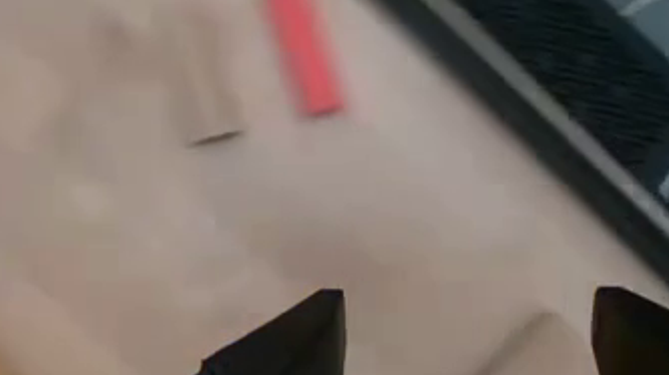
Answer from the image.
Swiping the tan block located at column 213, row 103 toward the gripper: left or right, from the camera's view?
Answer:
Right.
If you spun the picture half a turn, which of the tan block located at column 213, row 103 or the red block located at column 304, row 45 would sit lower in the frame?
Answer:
The red block.
